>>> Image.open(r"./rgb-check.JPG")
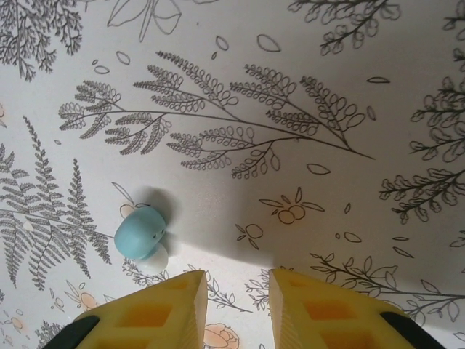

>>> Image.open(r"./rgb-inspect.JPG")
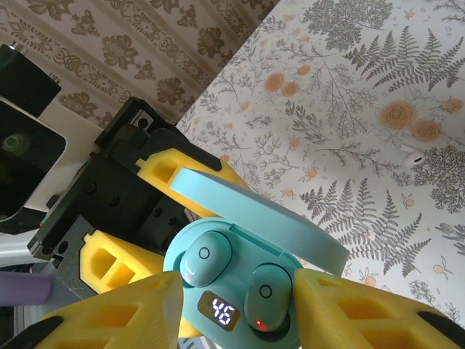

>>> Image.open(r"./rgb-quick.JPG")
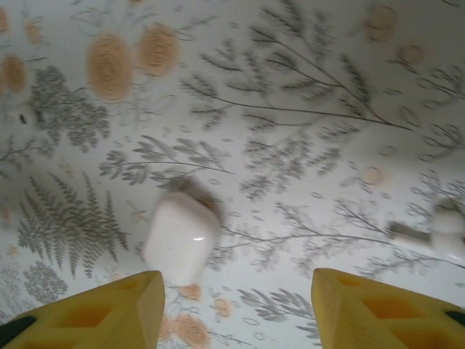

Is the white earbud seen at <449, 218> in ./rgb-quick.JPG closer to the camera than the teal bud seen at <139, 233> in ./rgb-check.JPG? no
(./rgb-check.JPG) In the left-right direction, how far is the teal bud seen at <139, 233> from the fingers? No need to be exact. left by 3 centimetres
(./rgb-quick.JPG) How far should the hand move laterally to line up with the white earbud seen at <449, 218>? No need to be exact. right by 10 centimetres
